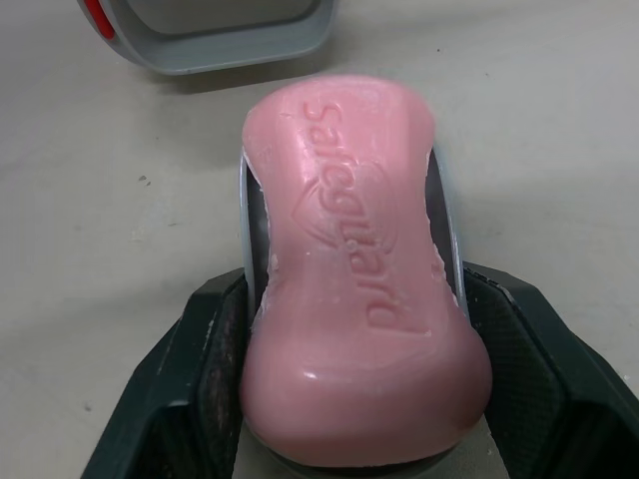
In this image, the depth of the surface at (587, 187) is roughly 11cm.
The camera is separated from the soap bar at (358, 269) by 7cm.
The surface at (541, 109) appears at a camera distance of 12cm.
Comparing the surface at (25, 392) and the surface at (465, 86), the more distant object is the surface at (465, 86).
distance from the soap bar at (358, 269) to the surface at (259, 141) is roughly 4cm
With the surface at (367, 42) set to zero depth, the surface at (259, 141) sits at -5cm.
